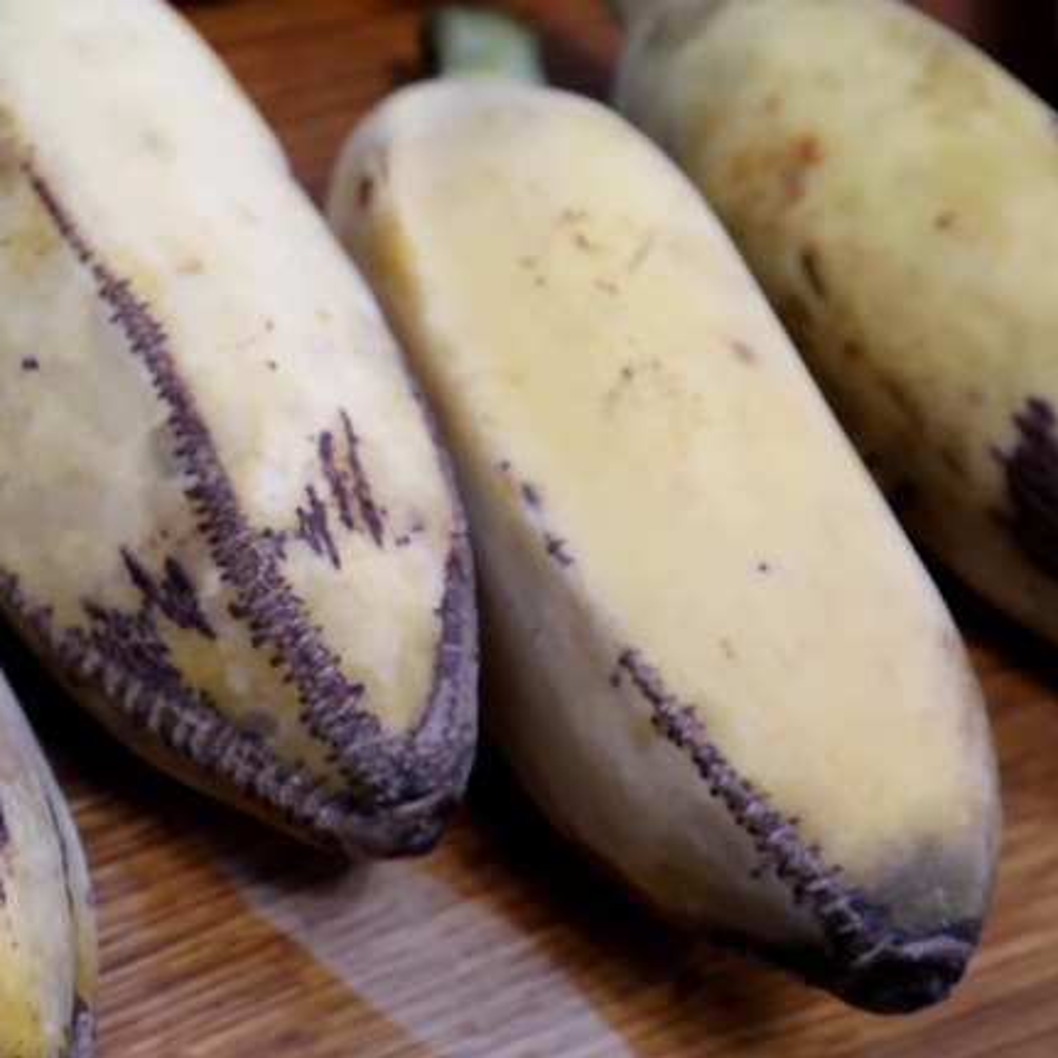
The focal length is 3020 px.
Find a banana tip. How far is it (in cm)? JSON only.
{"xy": [909, 973], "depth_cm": 27.1}
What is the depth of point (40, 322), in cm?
29.2
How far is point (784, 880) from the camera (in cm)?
27.1
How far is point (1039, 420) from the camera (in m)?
0.303
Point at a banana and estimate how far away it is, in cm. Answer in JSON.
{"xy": [673, 541], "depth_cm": 28.2}
